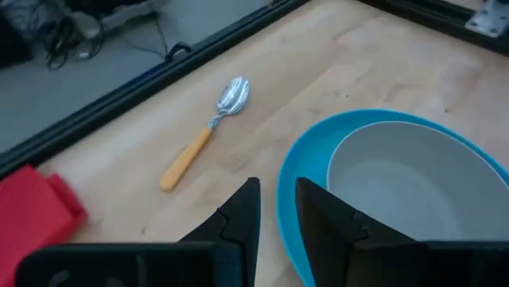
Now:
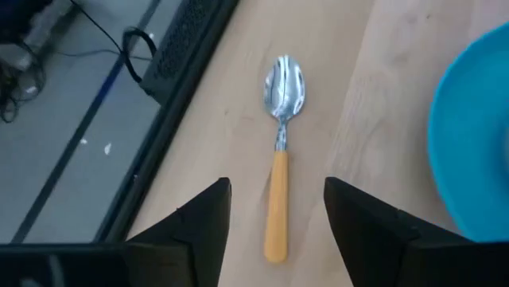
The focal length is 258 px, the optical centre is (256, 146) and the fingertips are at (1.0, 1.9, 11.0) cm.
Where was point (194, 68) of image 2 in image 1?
[189, 61]
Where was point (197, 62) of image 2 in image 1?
[193, 59]
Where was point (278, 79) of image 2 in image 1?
[232, 84]
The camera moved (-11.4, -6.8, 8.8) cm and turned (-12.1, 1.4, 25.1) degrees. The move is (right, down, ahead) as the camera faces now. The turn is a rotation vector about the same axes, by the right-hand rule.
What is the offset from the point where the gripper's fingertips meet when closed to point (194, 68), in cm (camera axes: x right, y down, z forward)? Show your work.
In image 1: (189, 61)
Lens distortion: small
Without the rotation = (189, 61) rotated by (12.1, -1.4, -25.1) degrees = (131, 39)
Shift in x = 131 − 194 = -63 px
Pixels from centre = 131 − 256 = -125 px
Depth = (focal length × move right − pixels from centre × move ahead) / shift = (258 × (-11.4) − (-125) × 8.8) / (-63) = (-2941.2 − (-1100)) / (-63) = -1841.2 / (-63) = 29.2 cm
Right of the camera = (x − centre x) × depth / focal length = (194 − 256) × 29.2 / 258 = -7.0 cm
Down from the camera = (y − centre y) × depth / focal length = (68 − 146) × 29.2 / 258 = -8.8 cm
From the fingertips = (right, down, depth) − fingertips = (-7.0, -8.8, 29.2) − (1.0, 1.9, 11.0) = (-8.0, -10.7, 18.2) cm
Would closing now pinch that exact spot? no
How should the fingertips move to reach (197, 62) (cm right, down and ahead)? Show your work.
In image 1: (193, 59)
Lens distortion: small
Without the rotation = (193, 59) rotated by (12.1, -1.4, -25.1) degrees = (134, 35)
Shift in x = 134 − 197 = -63 px
Pixels from centre = 134 − 256 = -122 px
Depth = (focal length × move right − pixels from centre × move ahead) / shift = (258 × (-11.4) − (-122) × 8.8) / (-63) = (-2941.2 − (-1073.6)) / (-63) = -1867.6 / (-63) = 29.6 cm
Right of the camera = (x − centre x) × depth / focal length = (197 − 256) × 29.6 / 258 = -6.8 cm
Down from the camera = (y − centre y) × depth / focal length = (62 − 146) × 29.6 / 258 = -9.6 cm
From the fingertips = (right, down, depth) − fingertips = (-6.8, -9.6, 29.6) − (1.0, 1.9, 11.0) = (-7.8, -11.5, 18.6) cm
Would closing now pinch that exact spot? no
